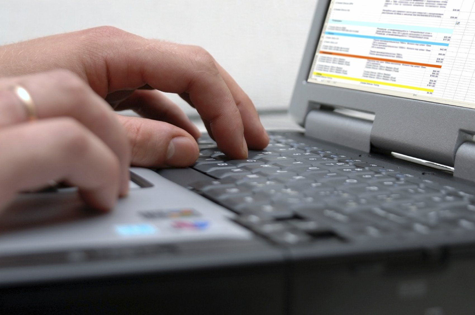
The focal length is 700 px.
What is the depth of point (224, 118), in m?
0.41
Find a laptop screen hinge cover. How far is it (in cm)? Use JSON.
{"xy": [339, 129], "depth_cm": 46.1}
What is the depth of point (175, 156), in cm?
37.8
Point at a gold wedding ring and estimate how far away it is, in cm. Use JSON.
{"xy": [26, 102], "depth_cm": 27.4}
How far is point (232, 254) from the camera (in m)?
0.25
